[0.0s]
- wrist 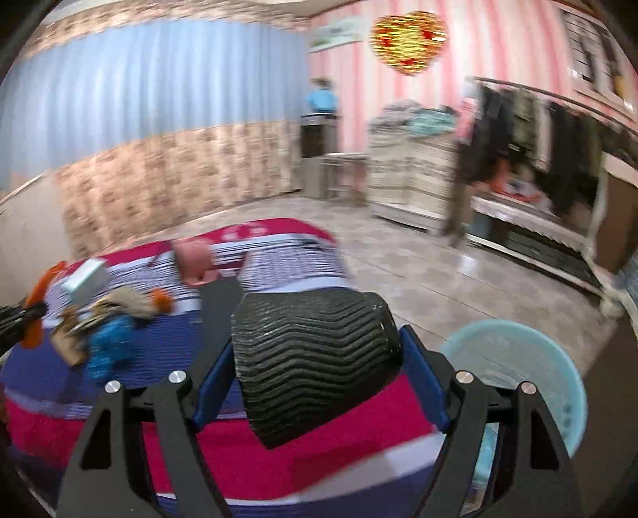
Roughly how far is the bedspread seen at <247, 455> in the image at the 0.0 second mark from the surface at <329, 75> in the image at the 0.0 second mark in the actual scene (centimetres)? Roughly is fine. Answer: 330 cm
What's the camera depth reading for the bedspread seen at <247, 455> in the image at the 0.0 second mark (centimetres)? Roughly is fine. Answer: 16 cm
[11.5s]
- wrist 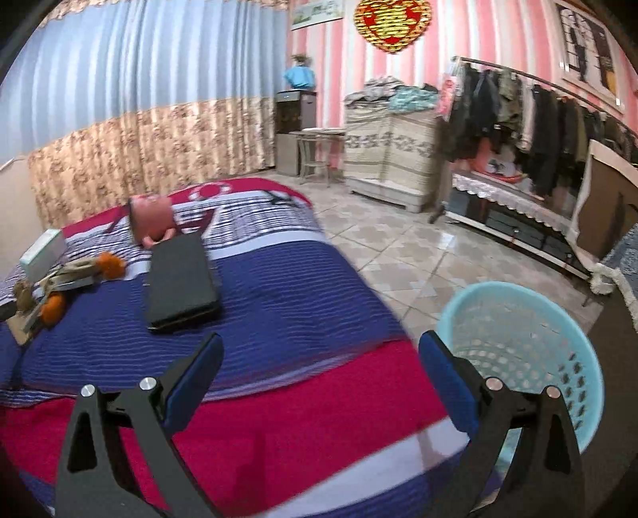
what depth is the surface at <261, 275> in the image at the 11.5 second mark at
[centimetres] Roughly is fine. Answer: 26 cm
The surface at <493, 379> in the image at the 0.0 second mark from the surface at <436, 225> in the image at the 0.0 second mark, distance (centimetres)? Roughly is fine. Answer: 170 cm
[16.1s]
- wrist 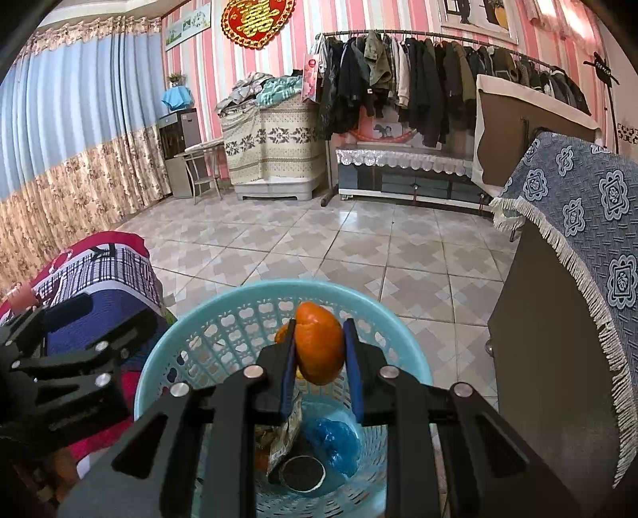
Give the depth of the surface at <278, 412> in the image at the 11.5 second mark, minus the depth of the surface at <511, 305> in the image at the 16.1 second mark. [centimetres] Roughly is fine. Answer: -38 cm
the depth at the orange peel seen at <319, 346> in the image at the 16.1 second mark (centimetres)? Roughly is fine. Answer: 10 cm
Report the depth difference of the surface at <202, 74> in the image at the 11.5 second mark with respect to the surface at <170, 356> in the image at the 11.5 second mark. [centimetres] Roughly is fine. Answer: 157 cm
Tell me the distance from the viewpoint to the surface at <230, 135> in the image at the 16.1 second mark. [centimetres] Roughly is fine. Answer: 175 cm
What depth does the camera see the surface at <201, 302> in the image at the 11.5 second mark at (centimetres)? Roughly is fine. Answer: 20 cm
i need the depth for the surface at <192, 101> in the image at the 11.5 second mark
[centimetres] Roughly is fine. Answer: 184 cm
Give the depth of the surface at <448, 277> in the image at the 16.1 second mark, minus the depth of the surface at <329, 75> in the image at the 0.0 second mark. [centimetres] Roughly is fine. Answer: -136 cm
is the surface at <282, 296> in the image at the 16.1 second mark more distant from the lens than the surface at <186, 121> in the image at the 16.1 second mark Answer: No
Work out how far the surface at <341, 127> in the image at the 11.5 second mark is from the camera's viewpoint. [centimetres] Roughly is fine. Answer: 240 cm
